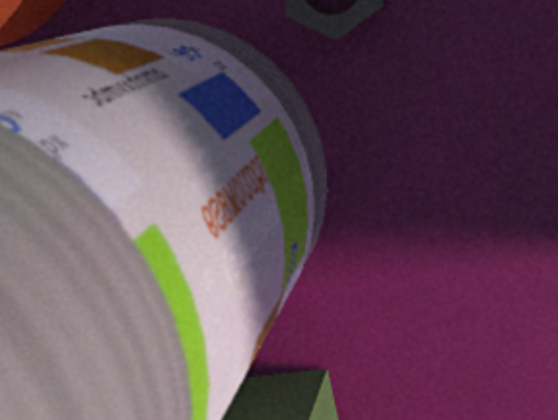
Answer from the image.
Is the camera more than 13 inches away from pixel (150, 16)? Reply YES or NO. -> NO
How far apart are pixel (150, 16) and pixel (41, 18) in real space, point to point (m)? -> 0.020
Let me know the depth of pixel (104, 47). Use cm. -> 12.5
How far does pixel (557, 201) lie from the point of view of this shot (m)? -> 0.163
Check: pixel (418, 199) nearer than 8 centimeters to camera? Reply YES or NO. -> NO
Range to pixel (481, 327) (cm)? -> 17.2
